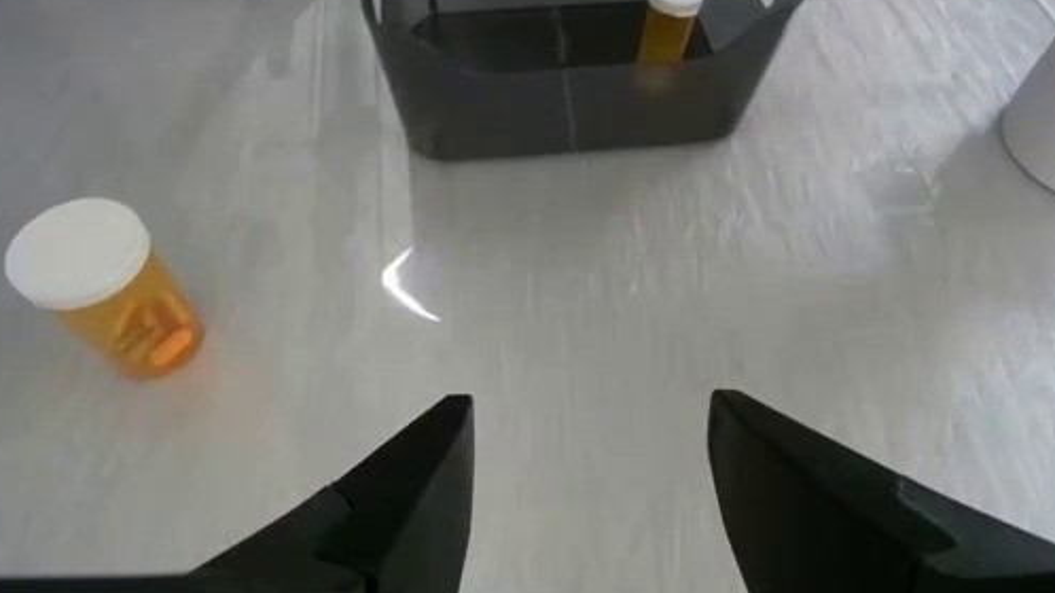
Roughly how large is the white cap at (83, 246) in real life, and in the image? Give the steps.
True span ≈ 4.3 cm
Edges: (31, 299), (124, 206)
Span in pixels = √((124 - 31)² + (299 - 206)²) = 132 px
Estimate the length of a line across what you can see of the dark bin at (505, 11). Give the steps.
True span ≈ 16.9 cm
Edges: (378, 47), (776, 47)
Span in pixels = 776 - 378 = 398 px
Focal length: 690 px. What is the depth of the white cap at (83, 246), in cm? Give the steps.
Depth = focal length × true span / span in pixels = 690 × 4.3 / 132 = 22.5 cm
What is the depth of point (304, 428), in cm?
27.3
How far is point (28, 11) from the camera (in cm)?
41.8
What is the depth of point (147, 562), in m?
0.247
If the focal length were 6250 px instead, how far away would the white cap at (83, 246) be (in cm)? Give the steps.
Depth = focal length × true span / span in pixels = 6250 × 4.3 / 132 = 203.6 cm
